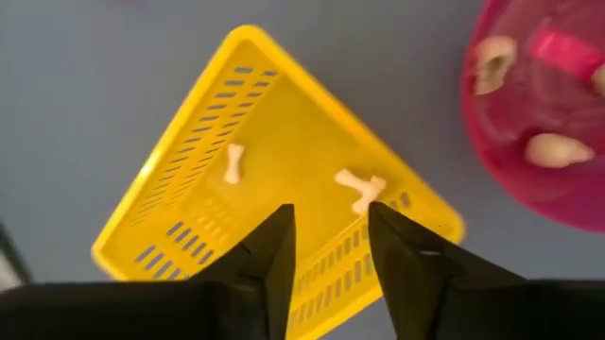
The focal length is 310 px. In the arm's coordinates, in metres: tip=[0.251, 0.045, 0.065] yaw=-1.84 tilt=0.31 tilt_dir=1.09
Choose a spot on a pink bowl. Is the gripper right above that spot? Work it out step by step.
Pink bowl: at (546, 100)
Where the gripper would land: (359, 169)
Gap right in the picture ≈ 0.082 m
Gap up in the picture ≈ 0.039 m
Picture right, in the arm's axes = (cos(yaw), sin(yaw)) = (cos(-1.84), sin(-1.84)) = (-0.266, -0.964)
Picture up, in the arm's axes = (-sin(yaw), cos(yaw)) = (0.964, -0.266)
Move = gap right * picture right + gap up * picture up = 0.082 * (-0.266, -0.964) + 0.039 * (0.964, -0.266) = (0.016, -0.089) m
Goal = tip + move = (0.251, 0.045) + (0.016, -0.089) = (0.267, -0.044) m
Distance to move = sqrt(0.016^2 + (-0.089)^2) = 0.090 m
Lined up (within 0.02 m)? 0.090 >= 0.02, so no
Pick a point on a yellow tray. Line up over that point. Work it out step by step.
Yellow tray: at (257, 105)
Where the gripper would land: (359, 169)
Gap right in the picture ≈ -0.057 m
Gap up in the picture ≈ 0.033 m
Picture right, in the arm's axes = (cos(yaw), sin(yaw)) = (cos(-1.84), sin(-1.84)) = (-0.266, -0.964)
Picture up, in the arm's axes = (-sin(yaw), cos(yaw)) = (0.964, -0.266)
Move = gap right * picture right + gap up * picture up = -0.057 * (-0.266, -0.964) + 0.033 * (0.964, -0.266) = (0.047, 0.046) m
Goal = tip + move = (0.251, 0.045) + (0.047, 0.046) = (0.298, 0.091) m
Distance to move = sqrt(0.047^2 + 0.046^2) = 0.066 m
Lined up before moving (within 0.02 m)? 0.066 >= 0.02, so no
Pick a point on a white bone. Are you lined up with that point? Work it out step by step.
White bone: at (233, 147)
Where the gripper would land: (359, 169)
Gap right in the picture ≈ -0.072 m
Gap up in the picture ≈ 0.009 m
Picture right, in the arm's axes = (cos(yaw), sin(yaw)) = (cos(-1.84), sin(-1.84)) = (-0.266, -0.964)
Picture up, in the arm's axes = (-sin(yaw), cos(yaw)) = (0.964, -0.266)
Move = gap right * picture right + gap up * picture up = -0.072 * (-0.266, -0.964) + 0.009 * (0.964, -0.266) = (0.028, 0.067) m
Goal = tip + move = (0.251, 0.045) + (0.028, 0.067) = (0.279, 0.112) m
Distance to move = sqrt(0.028^2 + 0.067^2) = 0.073 m
Lined up (within 0.02 m)? 0.073 >= 0.02, so no
